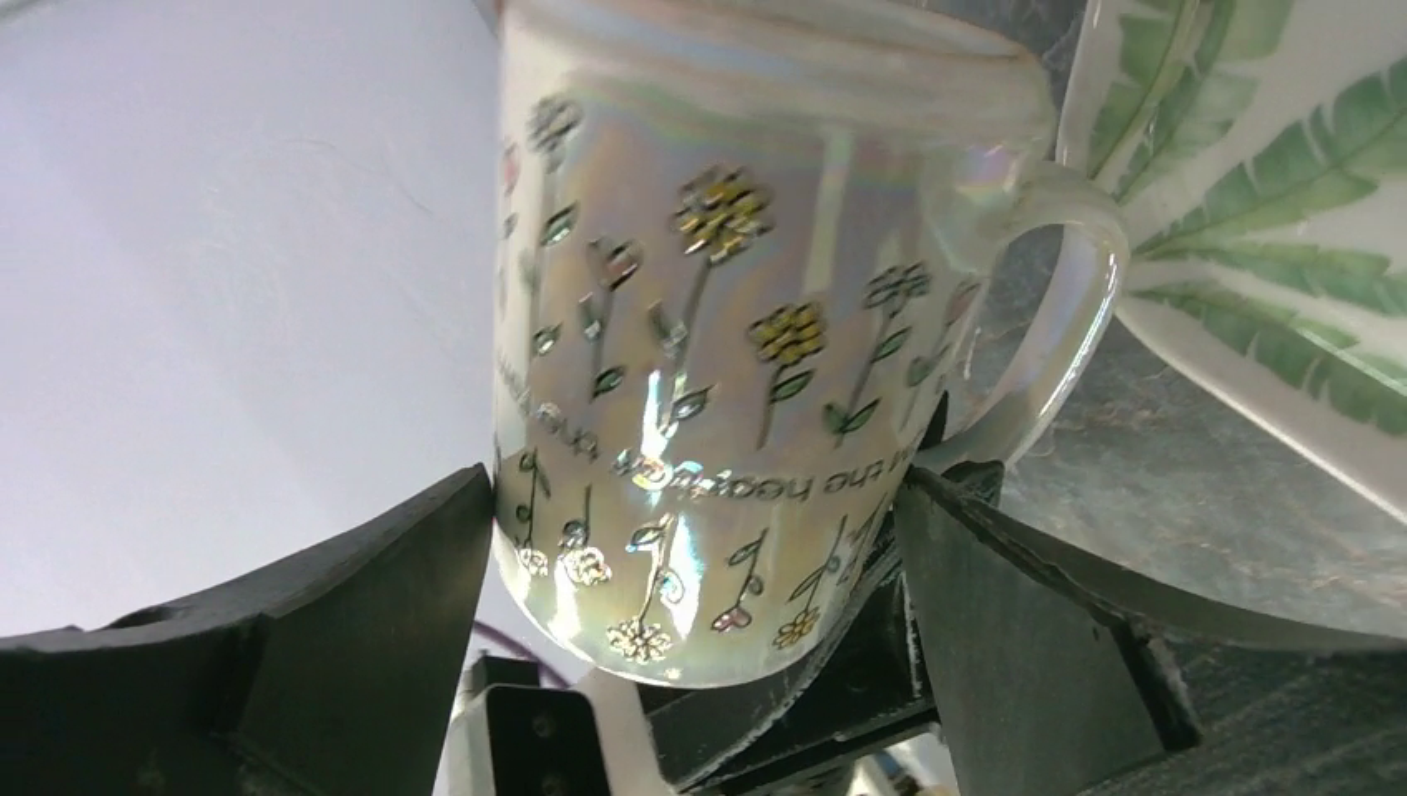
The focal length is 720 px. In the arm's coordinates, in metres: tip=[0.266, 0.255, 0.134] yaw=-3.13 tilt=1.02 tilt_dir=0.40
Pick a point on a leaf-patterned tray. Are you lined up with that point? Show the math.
Leaf-patterned tray: at (1233, 123)
Going straight down, the gripper lands at: (692, 480)
Error right in the picture ≈ 0.006 m
Error up in the picture ≈ 0.036 m
Picture right, in the arm's axes = (cos(yaw), sin(yaw)) = (cos(-3.13), sin(-3.13)) = (-1.000, -0.012)
Picture up, in the arm's axes = (-sin(yaw), cos(yaw)) = (0.012, -1.000)
Move = error right × picture right + error up × picture up = 0.006 × (-1.000, -0.012) + 0.036 × (0.012, -1.000) = (-0.006, -0.036) m
New position = tip + move = (0.266, 0.255) + (-0.006, -0.036) = (0.260, 0.219) m
Length of the move = √((-0.006)² + (-0.036)²) = 0.036 m
Lined up (within 0.02 m)? 0.036 ≥ 0.02, so no
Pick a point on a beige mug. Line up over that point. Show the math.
Beige mug: at (778, 178)
Going straight down, the gripper lands at: (692, 480)
Error right in the picture ≈ -0.011 m, after correcting for the viewing angle (in raw pixels, the point is right of the landing spot)
Error up in the picture ≈ 0.071 m
Picture right, in the arm's axes = (cos(yaw), sin(yaw)) = (cos(-3.13), sin(-3.13)) = (-1.000, -0.012)
Picture up, in the arm's axes = (-sin(yaw), cos(yaw)) = (0.012, -1.000)
Move = error right × picture right + error up × picture up = -0.011 × (-1.000, -0.012) + 0.071 × (0.012, -1.000) = (0.012, -0.071) m
New position = tip + move = (0.266, 0.255) + (0.012, -0.071) = (0.278, 0.184) m
Length of the move = √(0.012² + (-0.071)²) = 0.072 m
Lined up to begin with (within 0.02 m)? 0.072 ≥ 0.02, so no
